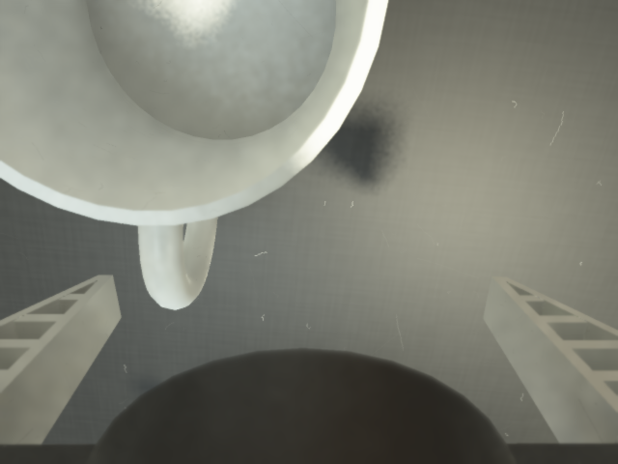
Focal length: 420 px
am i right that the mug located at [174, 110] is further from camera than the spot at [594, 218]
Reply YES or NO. NO.
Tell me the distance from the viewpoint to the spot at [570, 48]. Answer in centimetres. 14.3 centimetres.
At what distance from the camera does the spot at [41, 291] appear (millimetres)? 177 millimetres.
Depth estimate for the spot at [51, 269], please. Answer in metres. 0.173 metres.
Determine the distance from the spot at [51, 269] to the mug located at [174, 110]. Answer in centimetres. 8.8 centimetres.
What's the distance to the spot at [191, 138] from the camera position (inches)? 5.7 inches.
